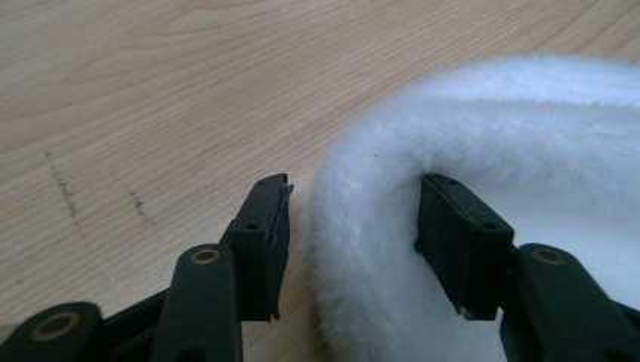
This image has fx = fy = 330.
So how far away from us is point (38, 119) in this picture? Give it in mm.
approximately 128 mm

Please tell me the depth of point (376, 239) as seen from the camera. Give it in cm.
approximately 9.1 cm

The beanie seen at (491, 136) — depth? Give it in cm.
approximately 9.6 cm

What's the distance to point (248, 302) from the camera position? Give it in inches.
approximately 3.0 in

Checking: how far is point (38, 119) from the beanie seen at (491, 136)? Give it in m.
approximately 0.165 m

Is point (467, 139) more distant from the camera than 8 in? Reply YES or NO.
NO

